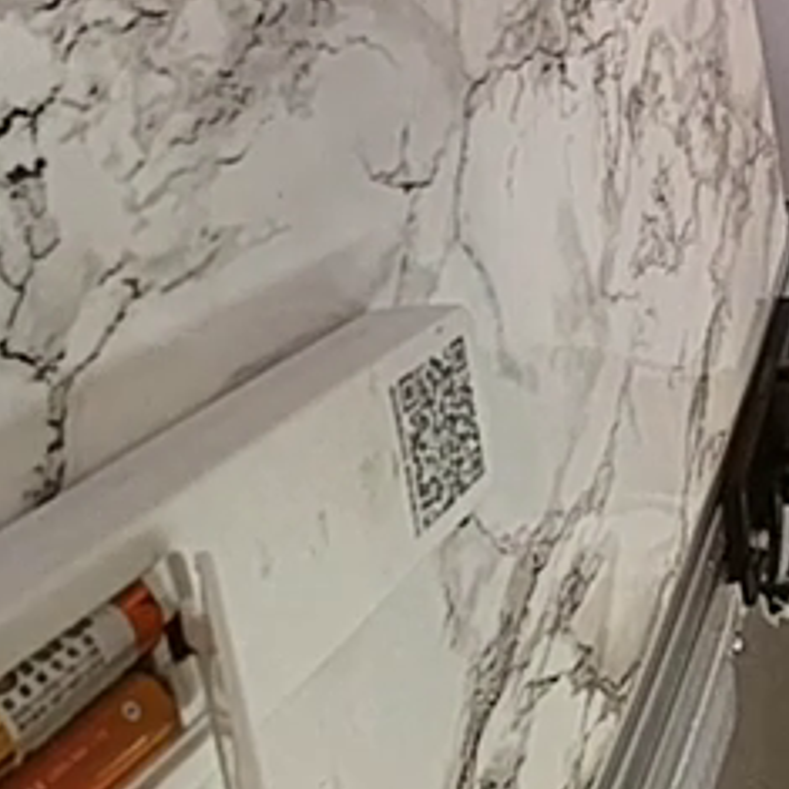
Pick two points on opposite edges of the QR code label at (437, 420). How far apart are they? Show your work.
Real size ≈ 2.5 cm
Edges: (427, 359), (451, 505)
Apparent size = √((451 − 427)² + (505 − 359)²) = 148 px
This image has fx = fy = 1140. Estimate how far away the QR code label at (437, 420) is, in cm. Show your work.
Depth = focal length × real size ÷ apparent size = 1140 × 2.5 ÷ 148 = 19.3 cm
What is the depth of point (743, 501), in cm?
45.8
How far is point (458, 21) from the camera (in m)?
0.241
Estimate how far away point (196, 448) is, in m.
0.142
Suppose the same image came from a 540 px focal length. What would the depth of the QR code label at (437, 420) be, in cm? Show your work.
Depth = focal length × real size ÷ apparent size = 540 × 2.5 ÷ 148 = 9.1 cm
